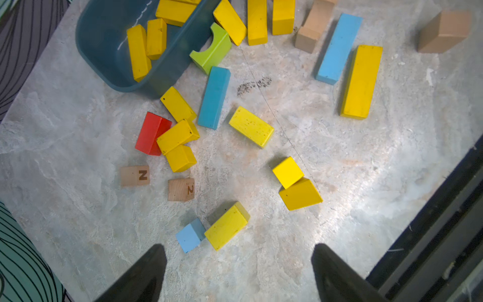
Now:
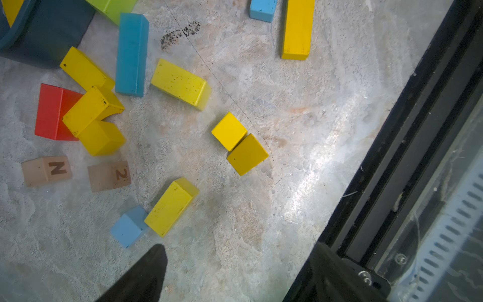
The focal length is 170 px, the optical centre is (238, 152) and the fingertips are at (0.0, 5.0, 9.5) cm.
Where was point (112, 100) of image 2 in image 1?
[194, 130]
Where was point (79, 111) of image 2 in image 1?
[170, 136]
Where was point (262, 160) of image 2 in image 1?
[316, 203]
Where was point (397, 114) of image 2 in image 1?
[453, 182]
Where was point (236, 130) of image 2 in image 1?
[294, 172]
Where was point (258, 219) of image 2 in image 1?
[300, 253]
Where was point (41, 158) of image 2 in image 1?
[135, 166]
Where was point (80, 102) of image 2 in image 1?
[172, 129]
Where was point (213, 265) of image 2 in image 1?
[252, 286]
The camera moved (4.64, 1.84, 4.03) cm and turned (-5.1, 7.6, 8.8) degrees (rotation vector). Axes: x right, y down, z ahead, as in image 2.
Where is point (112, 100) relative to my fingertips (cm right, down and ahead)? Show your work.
In image 1: (194, 130)
Lens distortion: small
Corrected for the turn = (194, 130) rotated by (5.1, -7.6, -8.8) degrees = (164, 122)
Parallax in x = 164 - 112 = 52 px
Pixels from centre = 164 - 238 = -74 px
Depth = (focal length * move right - pixels from centre * move ahead) / parallax = (170 * 4.64 - (-74) * 4.03) / 52 = (788.8 - (-298.22)) / 52 = 1087.02 / 52 = 20.9 cm
Right of the camera ~ -15.7 cm
Down from the camera ~ -6.0 cm
From the fingertips = (right, down, depth) - fingertips = (-15.7, -6.0, 20.9) - (0.0, 5.0, 9.5) = (-15.7, -11.0, 11.4) cm
Is that point where the fingertips would close? no
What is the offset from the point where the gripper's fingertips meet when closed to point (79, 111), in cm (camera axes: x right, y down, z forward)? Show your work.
In image 1: (170, 136)
Lens distortion: small
Corrected for the turn = (170, 136) rotated by (5.1, -7.6, -8.8) degrees = (138, 132)
Parallax in x = 138 - 79 = 59 px
Pixels from centre = 138 - 238 = -100 px
Depth = (focal length * move right - pixels from centre * move ahead) / parallax = (170 * 4.64 - (-100) * 4.03) / 59 = (788.8 - (-403)) / 59 = 1191.8 / 59 = 20.2 cm
Right of the camera ~ -19.1 cm
Down from the camera ~ -4.6 cm
From the fingertips = (right, down, depth) - fingertips = (-19.1, -4.6, 20.2) - (0.0, 5.0, 9.5) = (-19.1, -9.6, 10.7) cm
Is that point where the fingertips would close? no
